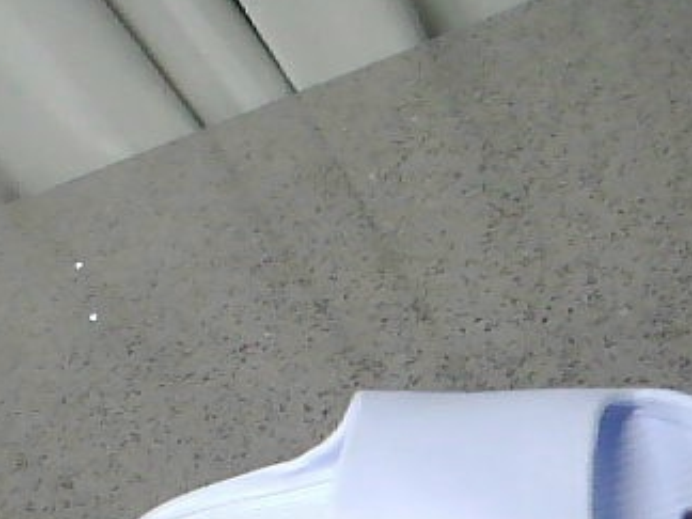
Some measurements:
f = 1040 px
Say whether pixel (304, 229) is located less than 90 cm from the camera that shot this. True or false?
true
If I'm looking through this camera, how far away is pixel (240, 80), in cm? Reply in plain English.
The distance from the camera to pixel (240, 80) is 69.7 cm.
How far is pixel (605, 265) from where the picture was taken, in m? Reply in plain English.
From where the picture was taken, pixel (605, 265) is about 0.408 m away.
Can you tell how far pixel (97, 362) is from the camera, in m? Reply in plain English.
Pixel (97, 362) has a depth from the camera of 0.553 m.
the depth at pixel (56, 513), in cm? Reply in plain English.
The estimated depth of pixel (56, 513) from the camera is 46.7 cm.
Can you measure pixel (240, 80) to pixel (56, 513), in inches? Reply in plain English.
In the real scene, pixel (240, 80) and pixel (56, 513) are separated by 12.9 in, point to point.
